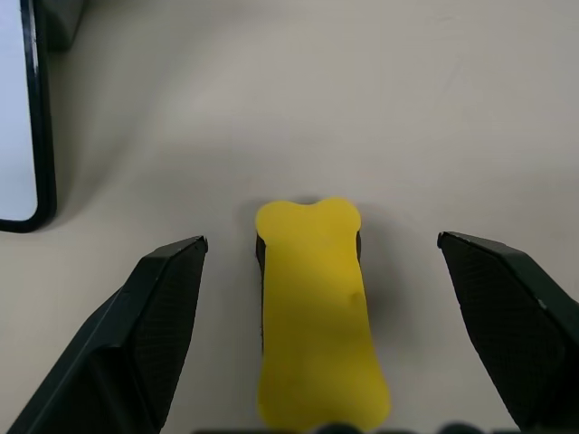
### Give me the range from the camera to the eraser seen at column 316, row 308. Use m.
Roughly 0.102 meters from the viewpoint.

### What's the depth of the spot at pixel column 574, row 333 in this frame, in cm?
It's about 5.8 centimeters away.

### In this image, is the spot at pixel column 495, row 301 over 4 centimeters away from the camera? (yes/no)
yes

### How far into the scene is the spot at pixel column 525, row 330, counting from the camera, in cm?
6.7 centimeters, roughly.

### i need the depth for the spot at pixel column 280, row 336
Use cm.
About 9.9 centimeters from the camera.

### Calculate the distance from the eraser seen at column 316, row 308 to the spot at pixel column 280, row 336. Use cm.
~1.3 centimeters

